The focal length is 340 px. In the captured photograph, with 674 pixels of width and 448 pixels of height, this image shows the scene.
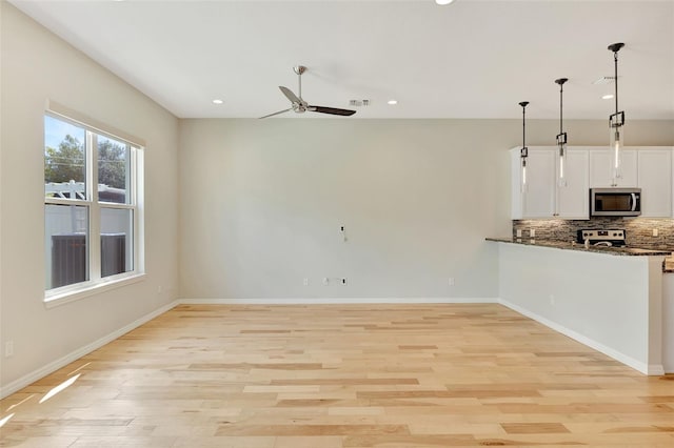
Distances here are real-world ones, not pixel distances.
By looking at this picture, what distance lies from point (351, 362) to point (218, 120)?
4350 millimetres

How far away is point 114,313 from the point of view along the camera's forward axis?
13.0ft

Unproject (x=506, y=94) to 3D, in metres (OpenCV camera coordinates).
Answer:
(2.20, -1.70, 4.45)

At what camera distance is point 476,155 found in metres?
5.65

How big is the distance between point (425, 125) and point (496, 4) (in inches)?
119

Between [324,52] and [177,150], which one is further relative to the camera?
[177,150]

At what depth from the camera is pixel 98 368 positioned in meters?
3.15

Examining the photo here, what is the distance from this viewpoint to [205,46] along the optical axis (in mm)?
3230

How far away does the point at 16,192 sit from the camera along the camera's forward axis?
2703 mm

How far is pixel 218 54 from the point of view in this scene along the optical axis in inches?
133

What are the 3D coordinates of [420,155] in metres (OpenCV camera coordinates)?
(1.38, -1.14, 5.64)

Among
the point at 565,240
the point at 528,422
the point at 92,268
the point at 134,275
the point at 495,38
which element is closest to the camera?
the point at 528,422

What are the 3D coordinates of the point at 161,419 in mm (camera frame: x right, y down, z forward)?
(-1206, 1343, 2348)

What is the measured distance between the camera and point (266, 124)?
18.4 feet

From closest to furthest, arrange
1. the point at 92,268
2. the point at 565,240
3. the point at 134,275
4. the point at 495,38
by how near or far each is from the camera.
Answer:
the point at 495,38, the point at 92,268, the point at 134,275, the point at 565,240

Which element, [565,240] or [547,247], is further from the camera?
[565,240]

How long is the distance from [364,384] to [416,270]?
305cm

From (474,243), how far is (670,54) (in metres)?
3.20

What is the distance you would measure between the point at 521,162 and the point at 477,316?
231cm

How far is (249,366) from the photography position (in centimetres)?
320

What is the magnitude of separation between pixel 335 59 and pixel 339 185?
2.40m

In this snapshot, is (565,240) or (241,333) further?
(565,240)

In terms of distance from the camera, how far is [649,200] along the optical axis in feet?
17.3
